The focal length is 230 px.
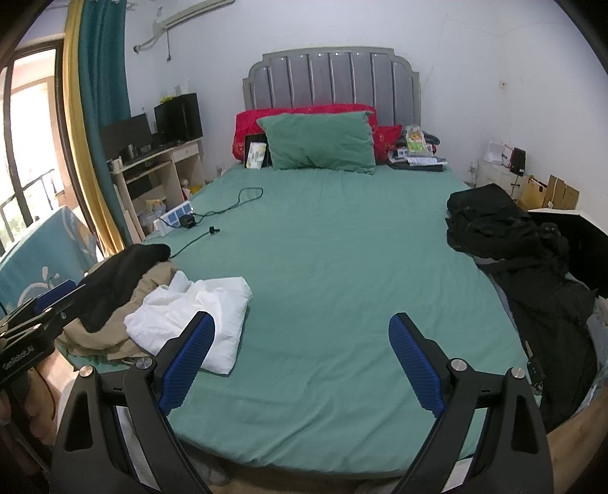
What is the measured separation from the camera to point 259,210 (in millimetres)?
870

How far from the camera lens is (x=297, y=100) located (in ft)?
5.195

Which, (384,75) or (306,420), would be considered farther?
(384,75)

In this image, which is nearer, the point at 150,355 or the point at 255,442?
the point at 255,442

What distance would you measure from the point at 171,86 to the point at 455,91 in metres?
2.535

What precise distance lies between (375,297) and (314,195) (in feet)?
1.925

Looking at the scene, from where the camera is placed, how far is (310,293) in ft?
1.623

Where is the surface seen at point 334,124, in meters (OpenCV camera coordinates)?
(0.177, -0.678, 1.115)

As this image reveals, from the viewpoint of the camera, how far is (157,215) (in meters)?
1.513

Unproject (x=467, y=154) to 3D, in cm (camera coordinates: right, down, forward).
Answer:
(151.1, -88.0, 159.4)

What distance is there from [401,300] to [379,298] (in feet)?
0.152

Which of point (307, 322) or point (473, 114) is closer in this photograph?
point (307, 322)

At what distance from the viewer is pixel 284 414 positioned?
0.285m

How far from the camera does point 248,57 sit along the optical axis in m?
1.388

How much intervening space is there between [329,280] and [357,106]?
130.2 centimetres

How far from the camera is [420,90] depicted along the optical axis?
53.12 inches

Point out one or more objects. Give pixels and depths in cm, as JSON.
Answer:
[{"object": "white garment", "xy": [179, 308], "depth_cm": 44.6}, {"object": "green pillow", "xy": [319, 143], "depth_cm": 116.9}]

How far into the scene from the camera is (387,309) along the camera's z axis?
43.2 centimetres
